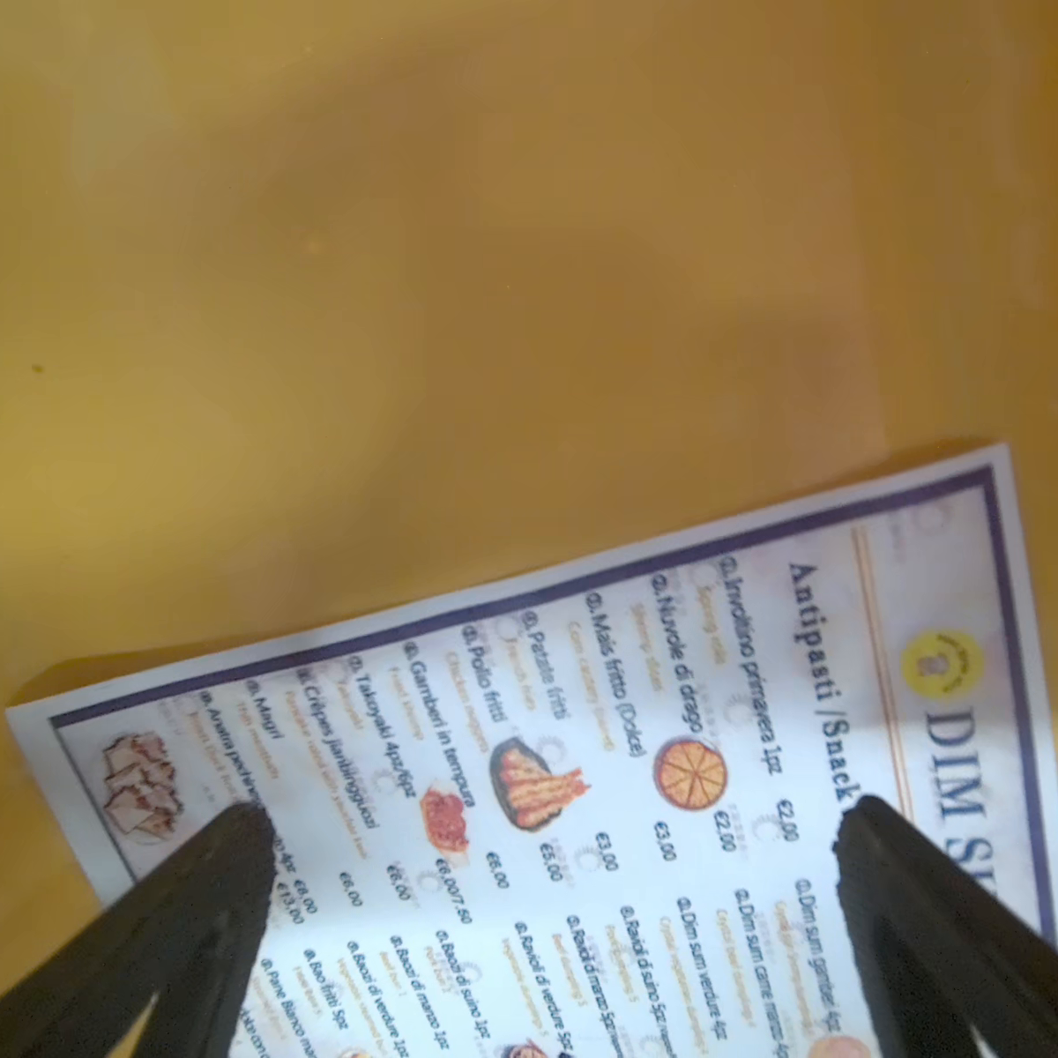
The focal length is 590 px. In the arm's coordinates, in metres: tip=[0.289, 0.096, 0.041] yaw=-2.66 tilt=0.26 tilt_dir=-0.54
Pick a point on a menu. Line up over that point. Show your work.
Menu: pixel (559, 765)
Going straight down, the gripper lands at: (576, 742)
Offset right in the image ~ -0.004 m
Offset up in the image ~ -0.005 m
Image right, in the arm's axes = (cos(yaw), sin(yaw)) = (cos(-2.66), sin(-2.66)) = (-0.886, -0.463)
Image up, in the arm's axes = (-sin(yaw), cos(yaw)) = (0.463, -0.886)
Move = offset right * image right + offset up * image up = -0.004 * (-0.886, -0.463) + (-0.005) * (0.463, -0.886) = (0.001, 0.006) m
Goal = tip + move = (0.289, 0.096) + (0.001, 0.006) = (0.290, 0.102) m
Distance to move = sqrt(0.001**2 + 0.006**2) = 0.006 m
Already lined up (within 0.02 m)? 0.006 < 0.02, so yes
